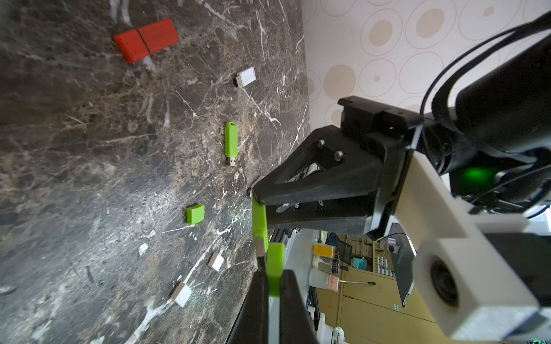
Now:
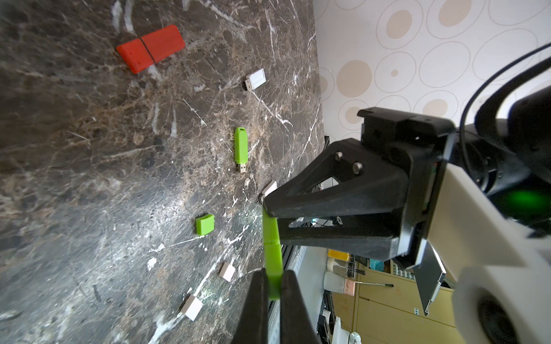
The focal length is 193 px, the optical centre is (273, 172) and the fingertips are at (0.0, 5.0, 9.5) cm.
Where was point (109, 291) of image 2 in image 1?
[101, 273]
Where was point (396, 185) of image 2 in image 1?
[372, 172]
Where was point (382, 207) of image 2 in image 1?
[360, 191]
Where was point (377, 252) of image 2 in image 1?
[354, 229]
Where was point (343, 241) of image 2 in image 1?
[326, 222]
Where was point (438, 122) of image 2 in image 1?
[409, 116]
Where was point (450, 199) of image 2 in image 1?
[414, 181]
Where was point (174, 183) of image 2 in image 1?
[166, 172]
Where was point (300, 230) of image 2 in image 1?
[286, 214]
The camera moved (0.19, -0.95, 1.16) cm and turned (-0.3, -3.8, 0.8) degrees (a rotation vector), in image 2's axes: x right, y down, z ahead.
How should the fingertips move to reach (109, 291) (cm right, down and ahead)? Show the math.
Match in image 1: (101, 273)
Lens distortion: small
With the camera's turn undone = (101, 273) rotated by (0.3, 3.8, -0.8) degrees = (124, 269)
Parallax in y = 269 - 291 = -22 px
Pixels from centre = 269 - 172 = 97 px
Depth = (focal length * move down - pixels from centre * move ahead) / parallax = (193 * (-0.95) - 97 * 1.16) / (-22) = (-183.35 - 112.52) / (-22) = -295.87 / (-22) = 13.4 cm
Right of the camera ~ -11.4 cm
Down from the camera ~ 7.7 cm
From the fingertips = (right, down, depth) - fingertips = (-11.4, 7.7, 13.4) - (0.0, 5.0, 9.5) = (-11.4, 2.7, 3.9) cm
Between the fingers? no
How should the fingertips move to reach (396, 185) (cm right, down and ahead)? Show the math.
Match in image 1: (372, 172)
Lens distortion: small
With the camera's turn undone = (372, 172) rotated by (0.3, 3.8, -0.8) degrees = (389, 169)
Parallax in y = 169 - 185 = -16 px
Pixels from centre = 169 - 172 = -3 px
Depth = (focal length * move down - pixels from centre * move ahead) / parallax = (193 * (-0.95) - (-3) * 1.16) / (-16) = (-183.35 - (-3.48)) / (-16) = -179.87 / (-16) = 11.2 cm
Right of the camera = (x - centre x) * depth / focal length = (396 - 273) * 11.2 / 193 = 7.1 cm
Down from the camera = (y - centre y) * depth / focal length = (185 - 172) * 11.2 / 193 = 0.8 cm
From the fingertips = (right, down, depth) - fingertips = (7.1, 0.8, 11.2) - (0.0, 5.0, 9.5) = (7.1, -4.2, 1.7) cm
Between the fingers? no
